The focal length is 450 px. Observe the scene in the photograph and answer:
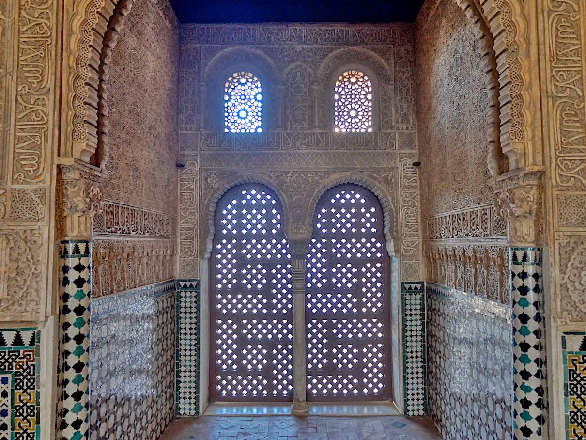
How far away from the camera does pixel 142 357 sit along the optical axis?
4534mm

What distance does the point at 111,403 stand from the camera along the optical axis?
379 centimetres

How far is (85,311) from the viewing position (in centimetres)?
293

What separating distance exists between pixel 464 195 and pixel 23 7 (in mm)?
3933

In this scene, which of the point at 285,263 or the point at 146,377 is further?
the point at 285,263

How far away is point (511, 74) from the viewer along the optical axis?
2957 millimetres

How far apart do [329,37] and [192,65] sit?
1875mm

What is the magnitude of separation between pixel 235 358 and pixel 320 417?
1333mm

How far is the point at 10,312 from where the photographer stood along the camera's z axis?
277 cm

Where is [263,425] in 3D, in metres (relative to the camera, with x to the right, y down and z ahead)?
(-0.35, 2.46, 5.33)

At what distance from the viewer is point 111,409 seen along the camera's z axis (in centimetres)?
379

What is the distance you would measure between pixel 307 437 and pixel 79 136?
397cm

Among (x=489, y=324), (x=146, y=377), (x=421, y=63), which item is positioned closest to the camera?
(x=489, y=324)

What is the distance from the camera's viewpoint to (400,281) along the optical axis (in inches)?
225

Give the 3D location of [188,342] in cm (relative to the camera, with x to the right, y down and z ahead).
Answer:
(-133, 157, 569)

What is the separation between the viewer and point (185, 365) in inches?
223

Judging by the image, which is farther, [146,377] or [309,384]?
[309,384]

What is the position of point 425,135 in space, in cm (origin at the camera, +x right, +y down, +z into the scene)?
(167, -106, 561)

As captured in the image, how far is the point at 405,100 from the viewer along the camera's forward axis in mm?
5949

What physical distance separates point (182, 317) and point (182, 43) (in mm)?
3620

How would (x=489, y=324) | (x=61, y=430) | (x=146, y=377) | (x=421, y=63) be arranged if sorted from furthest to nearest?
(x=421, y=63) → (x=146, y=377) → (x=489, y=324) → (x=61, y=430)

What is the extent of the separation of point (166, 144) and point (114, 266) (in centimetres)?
198

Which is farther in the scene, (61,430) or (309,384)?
(309,384)
